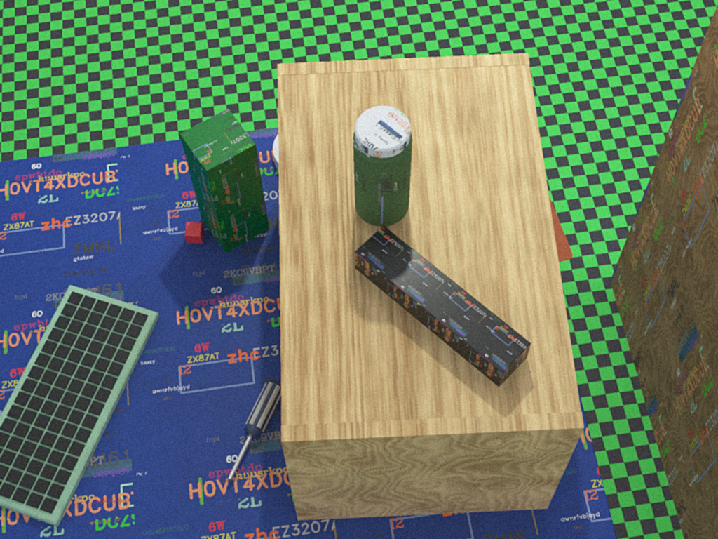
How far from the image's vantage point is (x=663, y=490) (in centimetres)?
206.0

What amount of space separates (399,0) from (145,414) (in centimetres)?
151.1

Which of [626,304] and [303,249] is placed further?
[626,304]

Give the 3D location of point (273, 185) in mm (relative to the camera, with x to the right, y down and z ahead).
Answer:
(-121, -119, 1592)

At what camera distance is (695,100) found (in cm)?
168.5

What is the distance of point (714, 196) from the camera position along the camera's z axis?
1.661 meters

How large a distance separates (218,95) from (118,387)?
1.210 metres

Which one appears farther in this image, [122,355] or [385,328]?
[122,355]

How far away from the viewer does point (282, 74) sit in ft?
4.403

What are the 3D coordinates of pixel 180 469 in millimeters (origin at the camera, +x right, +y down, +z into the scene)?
(-222, 249, 1390)

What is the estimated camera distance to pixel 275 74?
8.328ft

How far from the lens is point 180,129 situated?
97.16 inches

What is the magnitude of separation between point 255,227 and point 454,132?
14.10 inches

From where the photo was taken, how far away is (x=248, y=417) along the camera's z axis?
4.669 feet

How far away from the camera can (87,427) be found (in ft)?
4.606

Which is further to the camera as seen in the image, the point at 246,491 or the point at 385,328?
the point at 246,491

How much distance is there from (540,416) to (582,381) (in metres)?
1.071

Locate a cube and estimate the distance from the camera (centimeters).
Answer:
(194, 232), 153.1 centimeters
